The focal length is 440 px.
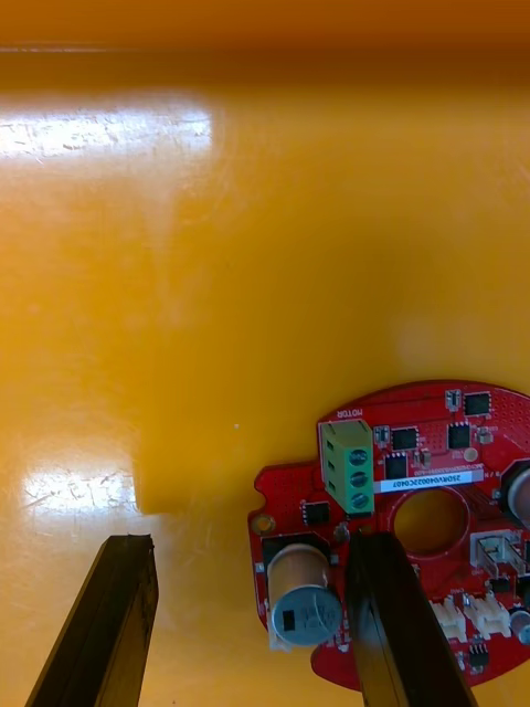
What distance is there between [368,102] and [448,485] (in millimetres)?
89

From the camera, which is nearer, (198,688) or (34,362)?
(34,362)

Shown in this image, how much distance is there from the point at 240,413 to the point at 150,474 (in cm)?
2.8

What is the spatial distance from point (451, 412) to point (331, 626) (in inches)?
2.19

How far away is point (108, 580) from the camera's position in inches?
3.46

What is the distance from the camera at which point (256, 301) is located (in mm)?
95

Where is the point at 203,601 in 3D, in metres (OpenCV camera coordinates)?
(-0.015, 0.075, 0.124)

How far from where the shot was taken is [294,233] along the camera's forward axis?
0.299ft

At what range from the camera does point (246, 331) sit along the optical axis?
9.8 centimetres

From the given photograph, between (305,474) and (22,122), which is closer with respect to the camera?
(22,122)

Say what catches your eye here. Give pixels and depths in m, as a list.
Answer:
- circuit board (425, 519): 0.113 m

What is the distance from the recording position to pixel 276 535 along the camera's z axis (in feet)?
0.358

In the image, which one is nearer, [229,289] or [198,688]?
[229,289]

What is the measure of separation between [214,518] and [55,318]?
0.211ft

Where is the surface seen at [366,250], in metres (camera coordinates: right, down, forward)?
(0.024, -0.020, 0.093)

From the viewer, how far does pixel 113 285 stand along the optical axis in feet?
0.304

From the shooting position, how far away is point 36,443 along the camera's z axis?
105 millimetres

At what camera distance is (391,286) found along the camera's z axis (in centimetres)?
9.6
